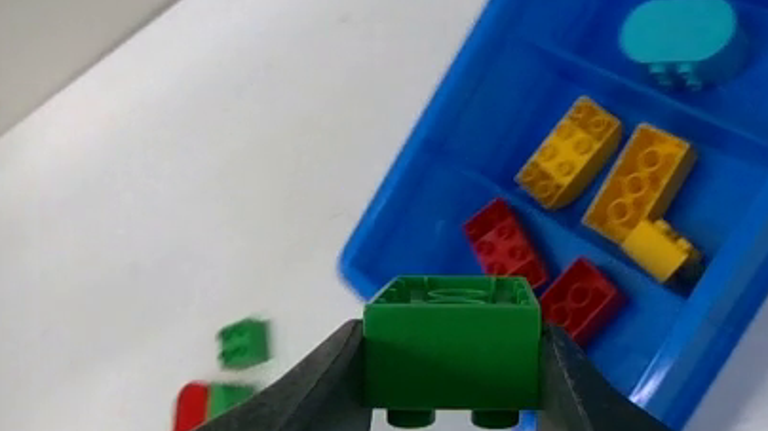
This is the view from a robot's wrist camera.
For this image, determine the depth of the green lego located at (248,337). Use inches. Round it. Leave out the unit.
22
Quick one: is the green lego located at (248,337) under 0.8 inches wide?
No.
